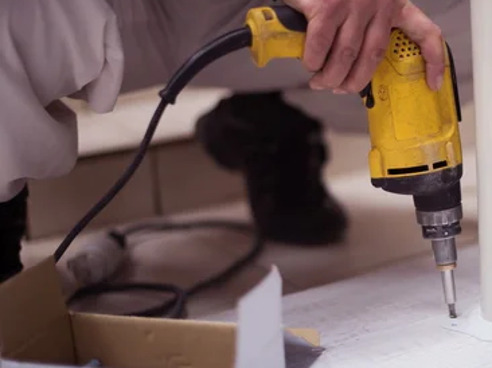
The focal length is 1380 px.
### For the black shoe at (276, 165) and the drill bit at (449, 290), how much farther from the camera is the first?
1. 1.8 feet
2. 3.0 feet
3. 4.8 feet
1. 1.8 feet

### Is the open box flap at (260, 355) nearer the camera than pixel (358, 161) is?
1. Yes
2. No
1. Yes

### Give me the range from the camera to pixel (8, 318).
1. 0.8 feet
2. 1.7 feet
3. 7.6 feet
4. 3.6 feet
4. 3.6 feet

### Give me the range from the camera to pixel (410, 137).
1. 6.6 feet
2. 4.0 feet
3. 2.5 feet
2. 4.0 feet

